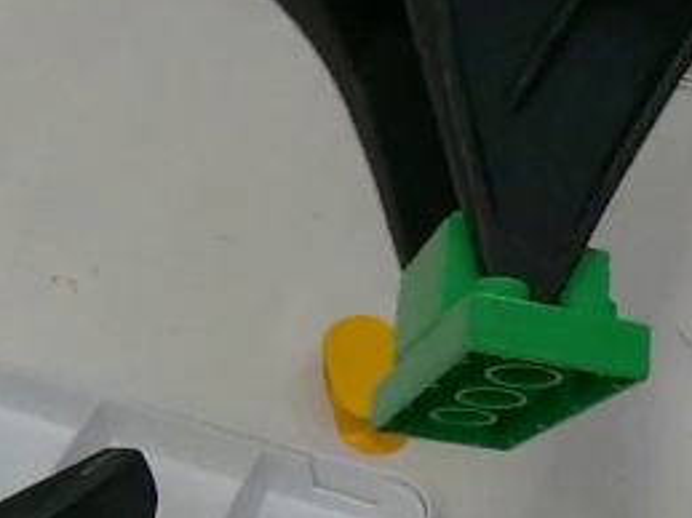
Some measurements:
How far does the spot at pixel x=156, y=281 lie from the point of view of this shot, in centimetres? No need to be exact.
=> 58 cm.
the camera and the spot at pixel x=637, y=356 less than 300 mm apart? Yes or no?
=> Yes.
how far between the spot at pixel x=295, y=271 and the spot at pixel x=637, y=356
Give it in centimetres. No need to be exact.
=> 43 cm.
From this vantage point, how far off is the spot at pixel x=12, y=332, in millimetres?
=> 560 mm.
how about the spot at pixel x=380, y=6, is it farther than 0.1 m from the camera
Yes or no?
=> Yes.
